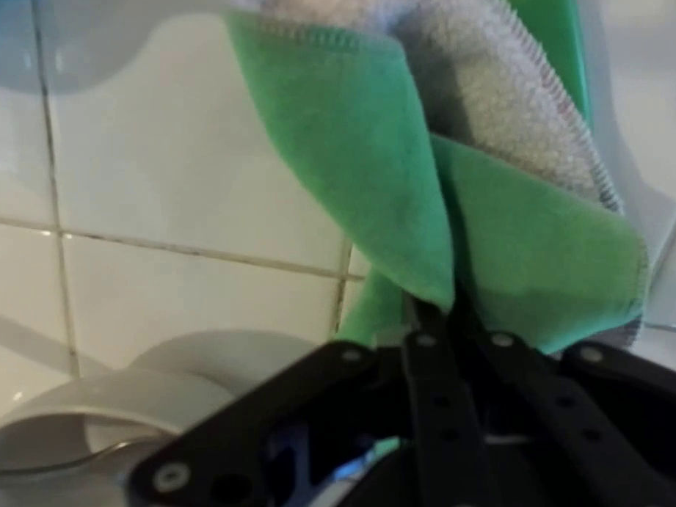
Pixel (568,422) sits 9.1 cm from the camera.
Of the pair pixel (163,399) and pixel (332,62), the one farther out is pixel (163,399).
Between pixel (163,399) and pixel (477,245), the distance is 11.5 cm.
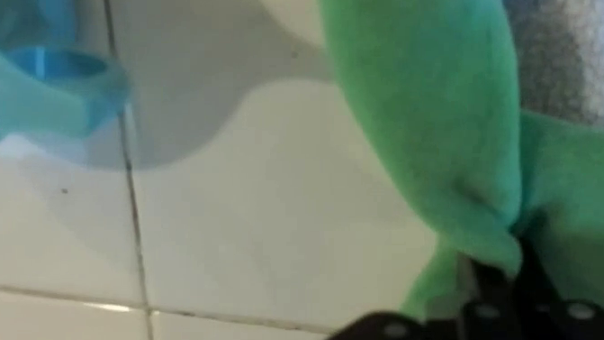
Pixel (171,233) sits 22.2 cm from the camera.
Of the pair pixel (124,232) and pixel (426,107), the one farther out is pixel (124,232).
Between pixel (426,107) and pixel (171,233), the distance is 11.4 cm.
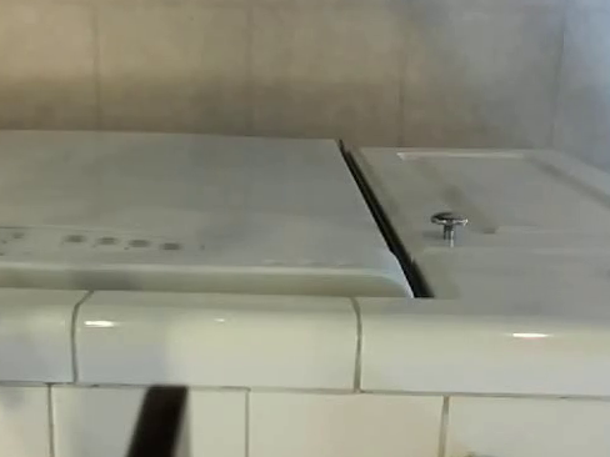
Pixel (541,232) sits 78.5 cm from the camera.
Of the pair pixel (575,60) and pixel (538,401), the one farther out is pixel (575,60).
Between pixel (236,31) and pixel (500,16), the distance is 37.6 cm.
